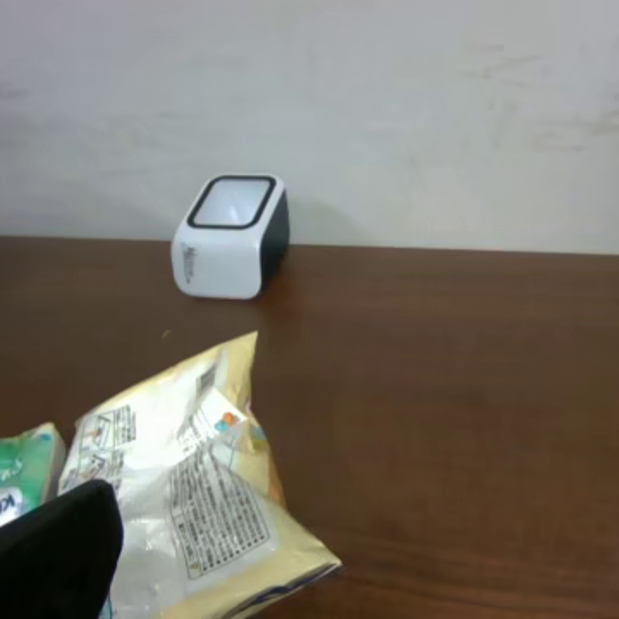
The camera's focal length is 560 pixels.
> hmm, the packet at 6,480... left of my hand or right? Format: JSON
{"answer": "left"}
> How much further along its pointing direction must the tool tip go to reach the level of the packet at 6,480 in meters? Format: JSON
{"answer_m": 0.165}
